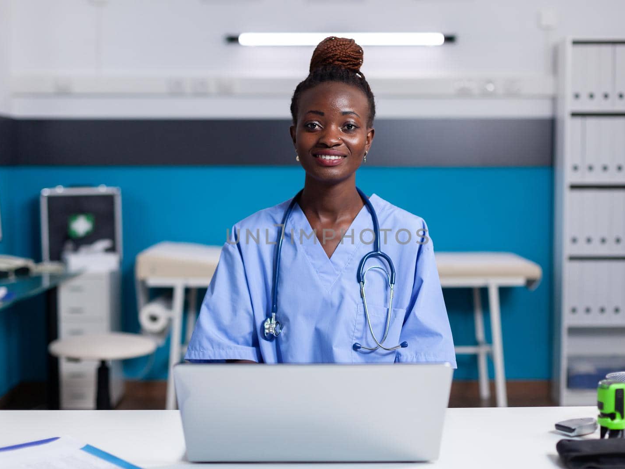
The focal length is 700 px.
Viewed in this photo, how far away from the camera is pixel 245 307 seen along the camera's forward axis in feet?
4.42

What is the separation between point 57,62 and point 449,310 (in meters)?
2.30

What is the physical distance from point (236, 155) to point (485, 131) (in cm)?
124

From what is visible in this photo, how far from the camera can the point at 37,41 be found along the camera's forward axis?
11.3ft

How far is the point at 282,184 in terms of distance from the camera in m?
3.50

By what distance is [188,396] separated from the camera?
919mm

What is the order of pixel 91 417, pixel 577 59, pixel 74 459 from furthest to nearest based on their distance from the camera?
pixel 577 59 > pixel 91 417 > pixel 74 459

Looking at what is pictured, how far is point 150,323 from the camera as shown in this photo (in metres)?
3.15

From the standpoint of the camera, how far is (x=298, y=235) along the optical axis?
1.42 m

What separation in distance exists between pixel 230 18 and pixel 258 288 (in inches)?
94.2

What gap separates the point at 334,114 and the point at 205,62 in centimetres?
226

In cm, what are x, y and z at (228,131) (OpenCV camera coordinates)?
(-42, -51, 347)

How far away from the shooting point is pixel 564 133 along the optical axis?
3263mm

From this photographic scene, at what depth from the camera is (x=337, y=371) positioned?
903 mm

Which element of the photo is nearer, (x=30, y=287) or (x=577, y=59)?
(x=30, y=287)

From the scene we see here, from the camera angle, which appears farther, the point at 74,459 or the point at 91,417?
the point at 91,417

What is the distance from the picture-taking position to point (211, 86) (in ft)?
11.2

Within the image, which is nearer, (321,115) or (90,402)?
(321,115)

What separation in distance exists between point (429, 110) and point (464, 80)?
0.22 metres

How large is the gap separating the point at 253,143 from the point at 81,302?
1.11 meters

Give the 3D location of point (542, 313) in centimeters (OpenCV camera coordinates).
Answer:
(117, 40, 354)

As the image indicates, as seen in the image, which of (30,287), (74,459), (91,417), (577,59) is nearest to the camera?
(74,459)

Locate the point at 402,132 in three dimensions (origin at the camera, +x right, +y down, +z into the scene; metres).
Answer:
(0.45, -0.50, 3.45)
